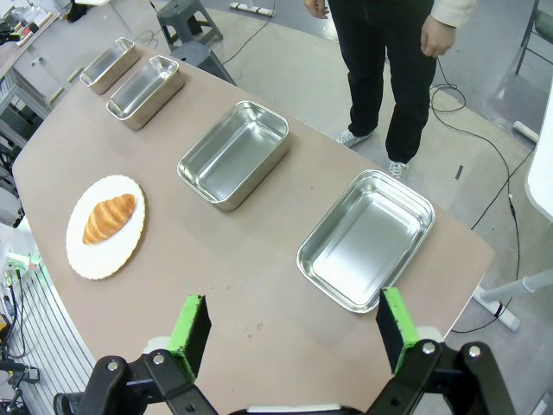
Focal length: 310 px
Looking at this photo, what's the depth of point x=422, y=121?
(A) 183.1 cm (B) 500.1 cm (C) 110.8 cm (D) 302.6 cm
C
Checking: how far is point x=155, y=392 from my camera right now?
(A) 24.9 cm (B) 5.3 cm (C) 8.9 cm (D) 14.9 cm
C
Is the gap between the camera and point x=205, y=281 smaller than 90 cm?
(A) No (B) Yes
B
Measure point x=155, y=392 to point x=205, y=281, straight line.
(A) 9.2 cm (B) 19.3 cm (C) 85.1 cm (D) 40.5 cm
D
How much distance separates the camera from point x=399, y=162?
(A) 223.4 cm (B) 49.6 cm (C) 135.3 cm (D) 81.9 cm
C
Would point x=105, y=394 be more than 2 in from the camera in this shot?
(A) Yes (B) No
A
